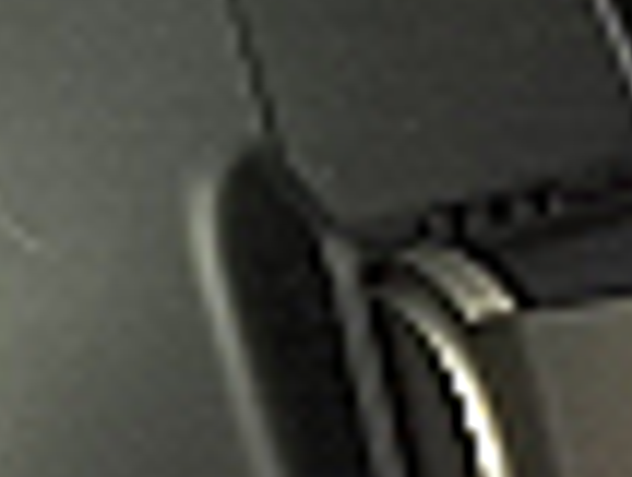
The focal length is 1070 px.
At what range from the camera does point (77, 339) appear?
1.303ft

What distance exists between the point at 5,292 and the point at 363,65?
0.20 m

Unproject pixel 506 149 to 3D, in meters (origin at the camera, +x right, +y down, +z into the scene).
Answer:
(0.084, -0.040, 0.523)

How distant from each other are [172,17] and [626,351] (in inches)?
8.62

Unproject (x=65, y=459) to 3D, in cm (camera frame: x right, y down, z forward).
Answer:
(-9.3, 8.3, 38.6)

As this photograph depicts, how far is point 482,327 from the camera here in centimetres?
35.8

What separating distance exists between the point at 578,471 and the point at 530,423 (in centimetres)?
1.9

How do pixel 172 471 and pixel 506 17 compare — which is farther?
pixel 506 17

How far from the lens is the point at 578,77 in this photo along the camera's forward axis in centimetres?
54.2

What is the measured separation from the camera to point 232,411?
414 millimetres

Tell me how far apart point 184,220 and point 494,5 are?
0.660 ft

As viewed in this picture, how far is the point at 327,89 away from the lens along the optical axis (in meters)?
0.50

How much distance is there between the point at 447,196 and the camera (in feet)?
1.67

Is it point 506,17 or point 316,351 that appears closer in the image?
point 316,351

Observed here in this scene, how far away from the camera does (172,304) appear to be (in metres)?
0.41

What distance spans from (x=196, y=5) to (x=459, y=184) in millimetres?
150

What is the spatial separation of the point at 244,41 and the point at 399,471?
0.18 meters

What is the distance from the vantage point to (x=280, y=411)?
1.357 feet

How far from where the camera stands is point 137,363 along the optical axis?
40.4 centimetres

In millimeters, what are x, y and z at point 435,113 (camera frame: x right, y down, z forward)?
(51, -57, 514)
